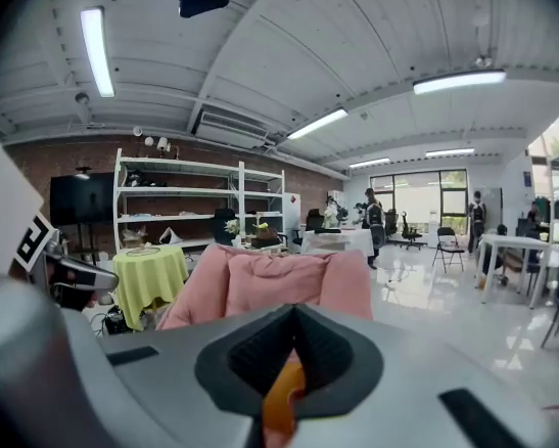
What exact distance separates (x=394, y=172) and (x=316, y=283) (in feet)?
17.967

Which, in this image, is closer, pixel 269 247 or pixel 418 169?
pixel 269 247

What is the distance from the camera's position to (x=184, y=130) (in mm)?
2572

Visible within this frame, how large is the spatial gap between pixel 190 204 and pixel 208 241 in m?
0.879

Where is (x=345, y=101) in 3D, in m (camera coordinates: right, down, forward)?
(1.027, -2.003, 1.984)

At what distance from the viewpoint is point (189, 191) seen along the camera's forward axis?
7.320ft

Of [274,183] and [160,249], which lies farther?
[274,183]

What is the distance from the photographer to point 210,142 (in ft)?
9.036

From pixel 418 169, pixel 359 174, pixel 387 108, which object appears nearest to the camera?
pixel 387 108

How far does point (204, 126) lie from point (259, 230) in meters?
2.105

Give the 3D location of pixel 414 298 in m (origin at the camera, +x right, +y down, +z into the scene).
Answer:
(1.680, 0.947, 1.405)

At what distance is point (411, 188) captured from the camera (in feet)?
12.521

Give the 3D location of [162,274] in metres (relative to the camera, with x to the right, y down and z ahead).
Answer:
(-0.872, 0.367, 0.991)

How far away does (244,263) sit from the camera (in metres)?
0.564

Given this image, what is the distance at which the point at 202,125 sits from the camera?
2.234m

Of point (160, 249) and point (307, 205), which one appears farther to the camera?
point (307, 205)

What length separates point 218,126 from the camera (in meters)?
2.348

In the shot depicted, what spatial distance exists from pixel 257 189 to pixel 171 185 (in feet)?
5.909

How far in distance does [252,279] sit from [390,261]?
355.1cm

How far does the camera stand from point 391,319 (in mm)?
1177

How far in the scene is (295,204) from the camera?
356.8 centimetres

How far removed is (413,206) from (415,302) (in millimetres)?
3904

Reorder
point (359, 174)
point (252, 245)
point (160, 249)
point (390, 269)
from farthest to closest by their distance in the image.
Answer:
1. point (359, 174)
2. point (390, 269)
3. point (252, 245)
4. point (160, 249)
